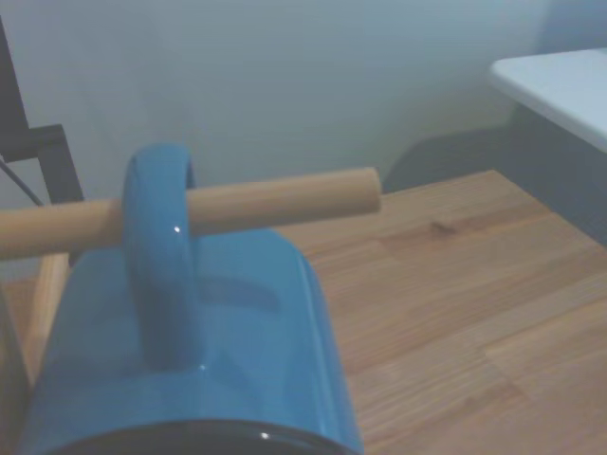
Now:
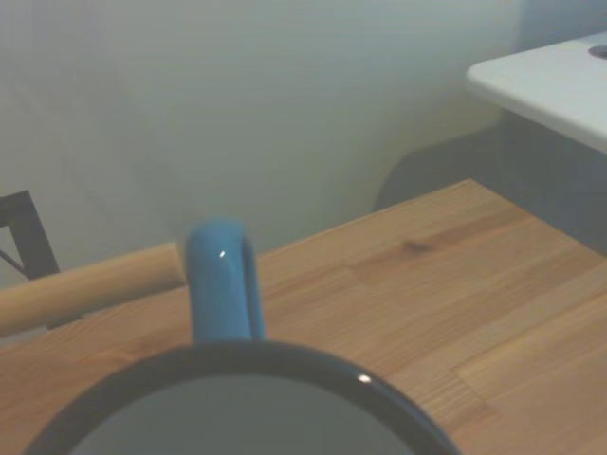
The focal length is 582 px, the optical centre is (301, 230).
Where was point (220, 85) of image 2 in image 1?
[250, 45]
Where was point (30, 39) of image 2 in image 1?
out of view
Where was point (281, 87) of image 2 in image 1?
[309, 56]
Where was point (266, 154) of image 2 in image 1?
[284, 122]
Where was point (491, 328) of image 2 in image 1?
[516, 313]
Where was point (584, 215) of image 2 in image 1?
[574, 222]
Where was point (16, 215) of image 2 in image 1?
[45, 148]
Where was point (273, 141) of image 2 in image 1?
[292, 110]
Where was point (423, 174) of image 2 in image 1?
[428, 163]
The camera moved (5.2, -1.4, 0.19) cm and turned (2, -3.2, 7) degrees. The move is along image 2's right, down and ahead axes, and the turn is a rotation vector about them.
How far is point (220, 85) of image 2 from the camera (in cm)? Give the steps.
In image 1: (250, 45)
Lens distortion: small
Without the rotation = (250, 45) rotated by (-2, 3.2, -7) degrees = (262, 73)
Shift in x = 262 - 220 = 42 px
Pixels from centre = 262 - 301 = -39 px
Depth = (focal length * move right - pixels from centre * move ahead) / shift = (582 * 5.2 - (-39) * 0.19) / 42 = (3026.4 - (-7.41)) / 42 = 3033.81 / 42 = 72.2 cm
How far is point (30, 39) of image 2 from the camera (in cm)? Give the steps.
In image 1: out of view, so can't triangulate
Depth: about 58.6 cm
